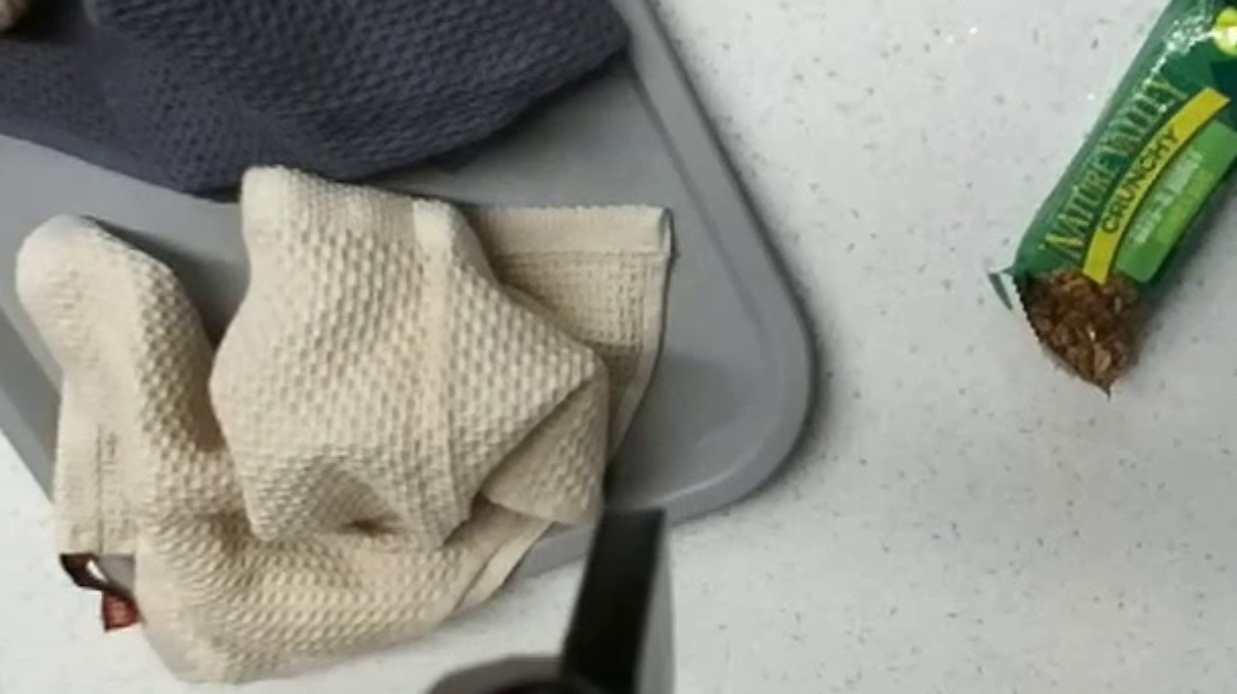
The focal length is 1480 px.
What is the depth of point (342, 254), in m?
0.460
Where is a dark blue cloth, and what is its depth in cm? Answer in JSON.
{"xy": [313, 11], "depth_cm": 42.2}
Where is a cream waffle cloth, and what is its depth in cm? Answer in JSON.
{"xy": [321, 477], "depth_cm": 46.6}
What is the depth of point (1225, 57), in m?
0.420
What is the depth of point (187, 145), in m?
0.472
